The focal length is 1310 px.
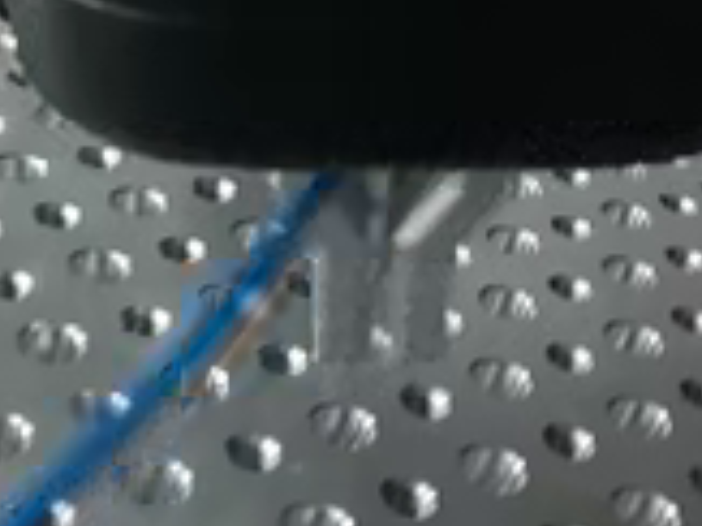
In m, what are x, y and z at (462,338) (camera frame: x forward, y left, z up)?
(0.193, -0.016, -0.011)

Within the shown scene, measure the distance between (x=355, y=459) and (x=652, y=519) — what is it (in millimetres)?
39

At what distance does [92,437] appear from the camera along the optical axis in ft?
0.51

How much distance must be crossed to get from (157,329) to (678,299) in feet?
0.29

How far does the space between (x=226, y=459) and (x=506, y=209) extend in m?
0.09

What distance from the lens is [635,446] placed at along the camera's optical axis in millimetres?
181

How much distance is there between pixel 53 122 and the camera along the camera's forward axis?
221 millimetres

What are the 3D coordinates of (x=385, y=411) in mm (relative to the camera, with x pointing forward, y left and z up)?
(175, -5, -20)

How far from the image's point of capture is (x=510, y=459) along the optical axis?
17.3 centimetres

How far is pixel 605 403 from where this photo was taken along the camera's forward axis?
0.19 m

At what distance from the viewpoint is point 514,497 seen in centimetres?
16.6

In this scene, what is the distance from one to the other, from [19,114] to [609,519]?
11.8 cm

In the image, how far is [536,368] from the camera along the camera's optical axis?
0.19 m

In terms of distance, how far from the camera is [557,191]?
241 millimetres
